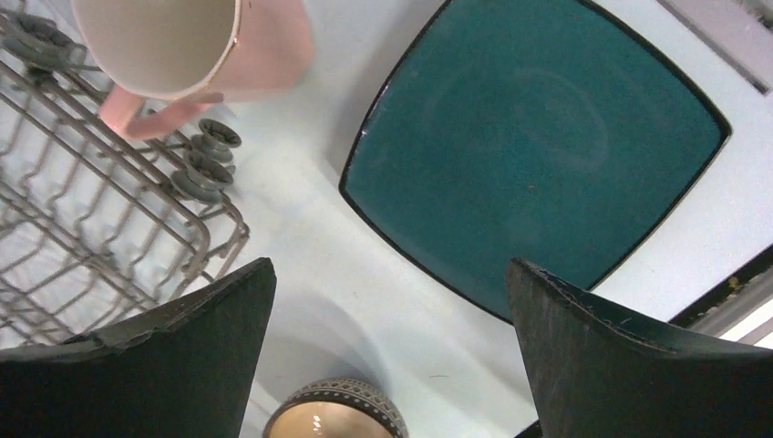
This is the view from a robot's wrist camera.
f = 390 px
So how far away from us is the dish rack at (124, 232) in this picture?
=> 33.5 cm.
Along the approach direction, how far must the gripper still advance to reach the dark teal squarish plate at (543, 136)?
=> 11.2 cm.
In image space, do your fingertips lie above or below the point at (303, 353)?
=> Above.
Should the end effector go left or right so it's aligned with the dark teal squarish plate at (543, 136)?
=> Right.
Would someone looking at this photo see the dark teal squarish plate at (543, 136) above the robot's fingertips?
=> Yes.
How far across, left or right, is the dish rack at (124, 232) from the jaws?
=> Left 22.8 cm.
